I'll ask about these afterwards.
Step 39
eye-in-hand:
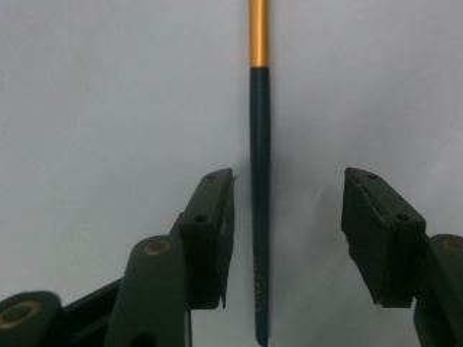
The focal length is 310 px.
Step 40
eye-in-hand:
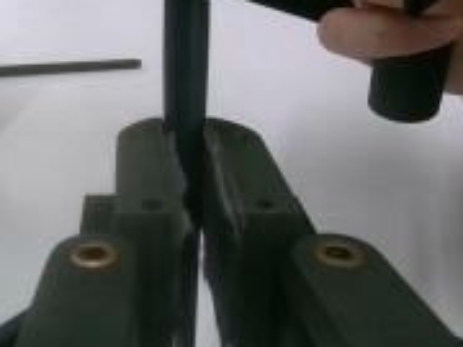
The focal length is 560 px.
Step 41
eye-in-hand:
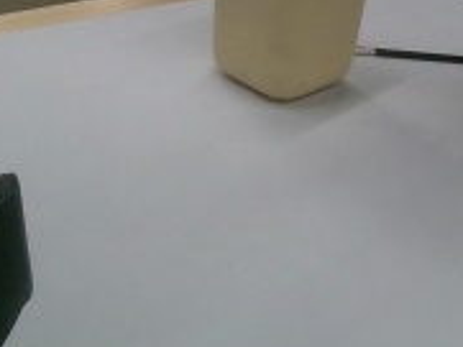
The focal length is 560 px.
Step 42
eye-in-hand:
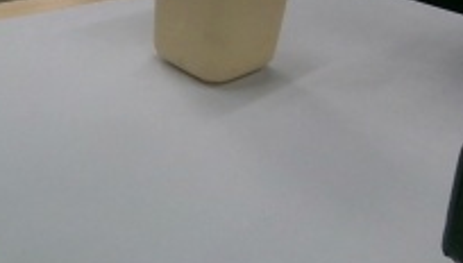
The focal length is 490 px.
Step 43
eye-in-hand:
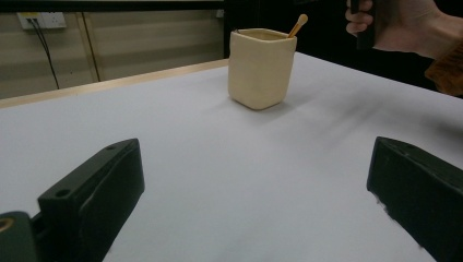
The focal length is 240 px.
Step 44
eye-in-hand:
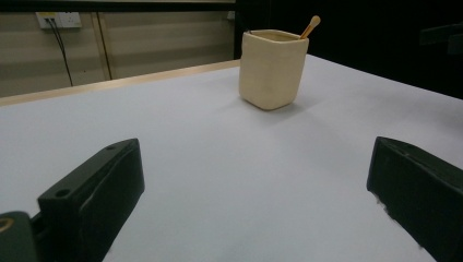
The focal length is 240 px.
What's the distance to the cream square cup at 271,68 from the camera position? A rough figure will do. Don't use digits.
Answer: thirteen inches
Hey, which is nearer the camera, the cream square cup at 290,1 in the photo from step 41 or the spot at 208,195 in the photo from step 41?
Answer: the spot at 208,195 in the photo from step 41
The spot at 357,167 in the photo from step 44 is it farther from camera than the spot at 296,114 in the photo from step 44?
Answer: no
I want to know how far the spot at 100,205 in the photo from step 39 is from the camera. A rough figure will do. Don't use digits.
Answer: five inches
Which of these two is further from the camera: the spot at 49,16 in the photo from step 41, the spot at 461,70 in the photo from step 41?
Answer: the spot at 49,16 in the photo from step 41
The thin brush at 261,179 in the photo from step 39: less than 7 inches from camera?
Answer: yes
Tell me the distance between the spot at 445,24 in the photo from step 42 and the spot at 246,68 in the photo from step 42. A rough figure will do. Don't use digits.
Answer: twelve inches
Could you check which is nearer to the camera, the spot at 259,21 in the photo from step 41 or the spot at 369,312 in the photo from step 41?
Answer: the spot at 369,312 in the photo from step 41
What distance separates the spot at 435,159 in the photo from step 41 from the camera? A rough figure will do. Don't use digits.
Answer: thirteen inches
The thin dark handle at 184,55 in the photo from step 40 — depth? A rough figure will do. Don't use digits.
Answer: three inches
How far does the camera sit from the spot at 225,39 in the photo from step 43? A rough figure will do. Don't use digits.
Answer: fifty-eight inches
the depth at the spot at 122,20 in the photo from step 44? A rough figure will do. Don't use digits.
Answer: fifty-two inches
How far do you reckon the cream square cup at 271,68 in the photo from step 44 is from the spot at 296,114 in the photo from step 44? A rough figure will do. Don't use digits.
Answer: four inches
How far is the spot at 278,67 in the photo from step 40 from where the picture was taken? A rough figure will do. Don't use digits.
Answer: seventeen inches
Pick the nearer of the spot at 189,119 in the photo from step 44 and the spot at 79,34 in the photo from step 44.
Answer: the spot at 189,119 in the photo from step 44
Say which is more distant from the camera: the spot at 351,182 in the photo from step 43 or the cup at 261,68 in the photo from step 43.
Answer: the cup at 261,68 in the photo from step 43
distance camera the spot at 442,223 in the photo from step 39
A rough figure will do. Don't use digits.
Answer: five inches
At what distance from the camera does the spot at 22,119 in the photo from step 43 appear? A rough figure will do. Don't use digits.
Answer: twelve inches
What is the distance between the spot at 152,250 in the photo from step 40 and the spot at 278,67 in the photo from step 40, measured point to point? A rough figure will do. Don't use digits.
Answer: fifteen inches
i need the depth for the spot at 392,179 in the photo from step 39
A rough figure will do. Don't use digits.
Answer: five inches
